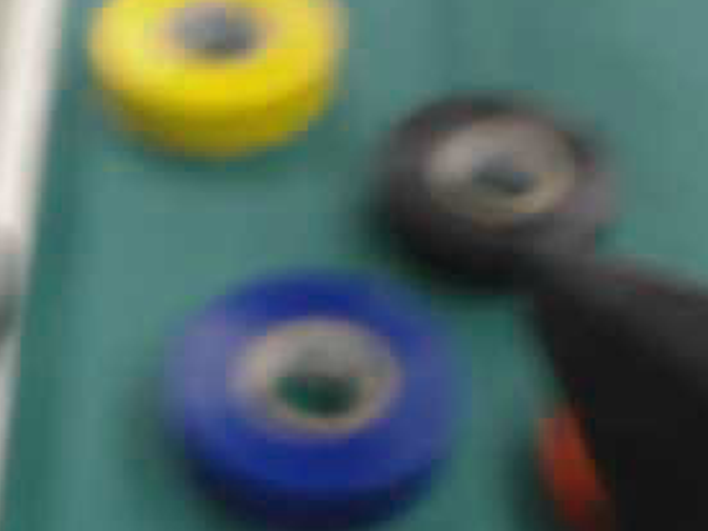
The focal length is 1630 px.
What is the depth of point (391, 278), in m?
0.473
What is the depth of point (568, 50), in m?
0.557
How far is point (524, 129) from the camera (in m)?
0.495
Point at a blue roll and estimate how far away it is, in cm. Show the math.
Location: (309, 386)
Endpoints: (168, 402), (452, 402)
Apparent span = 452 - 168 = 284 px
True span ≈ 7.2 cm
Distance = focal length × true span / apparent span = 1630 × 7.2 / 284 = 41.3 cm
